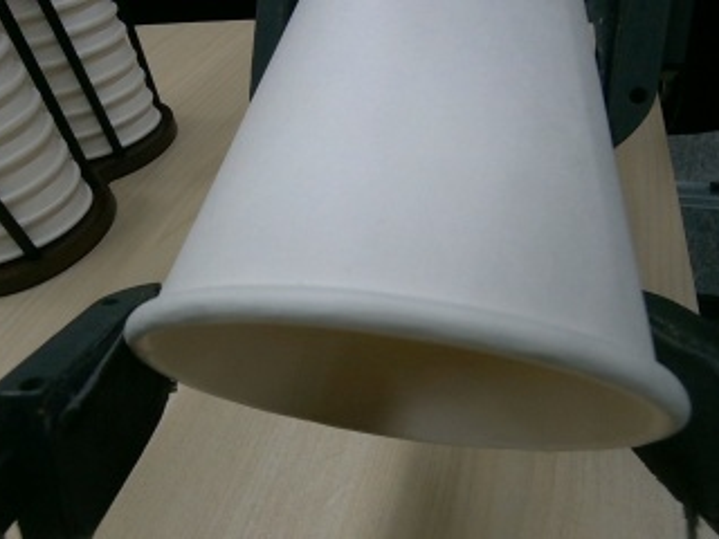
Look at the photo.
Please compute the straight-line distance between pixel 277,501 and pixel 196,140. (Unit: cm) 27.4 centimeters.
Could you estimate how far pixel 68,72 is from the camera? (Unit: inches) 11.1 inches.
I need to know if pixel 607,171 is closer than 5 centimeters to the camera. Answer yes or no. No.
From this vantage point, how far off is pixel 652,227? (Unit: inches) 9.4 inches.
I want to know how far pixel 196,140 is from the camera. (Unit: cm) 35.3 centimeters.
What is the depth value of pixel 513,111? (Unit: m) 0.065 meters.
